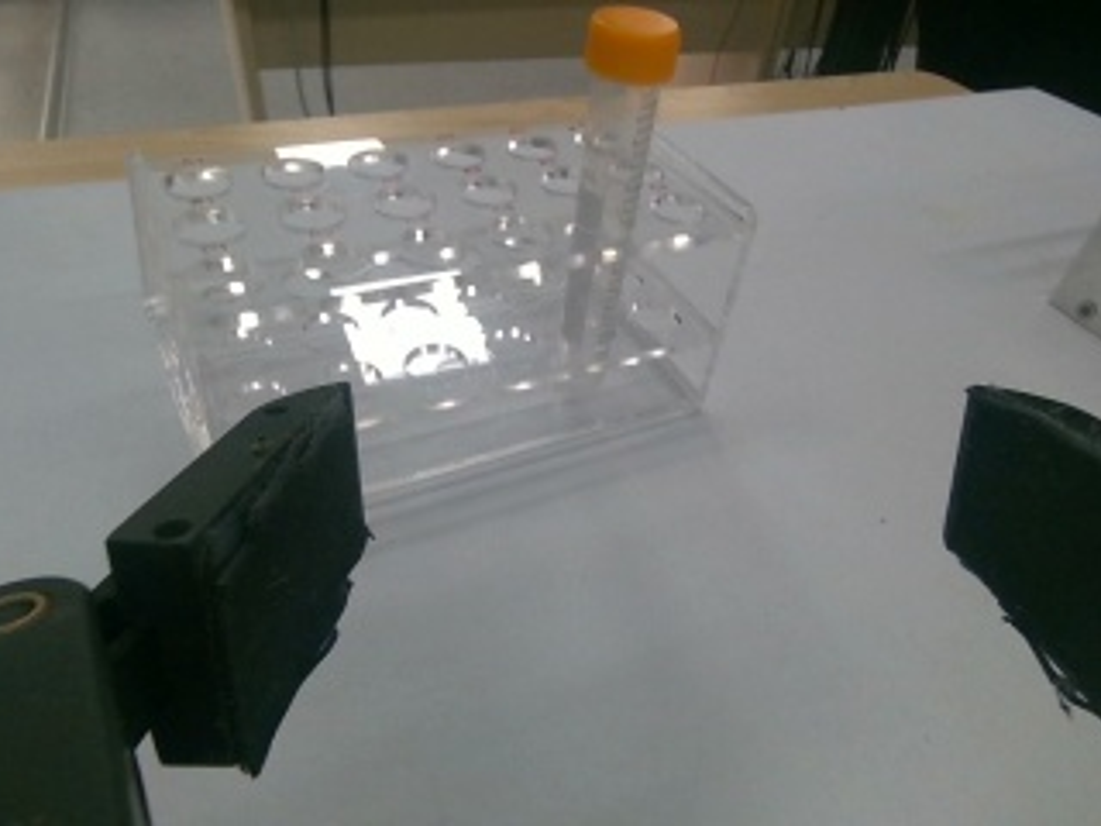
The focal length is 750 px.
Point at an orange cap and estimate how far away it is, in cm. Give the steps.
Pixel: (631, 53)
Edges: (586, 46), (679, 46)
Size in the image = 679 - 586 = 93 px
Physical size ≈ 2.1 cm
Distance = focal length × physical size / size in the image = 750 × 2.1 / 93 = 16.9 cm
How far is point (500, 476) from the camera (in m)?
0.23
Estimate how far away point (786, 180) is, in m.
0.40
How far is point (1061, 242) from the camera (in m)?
0.38
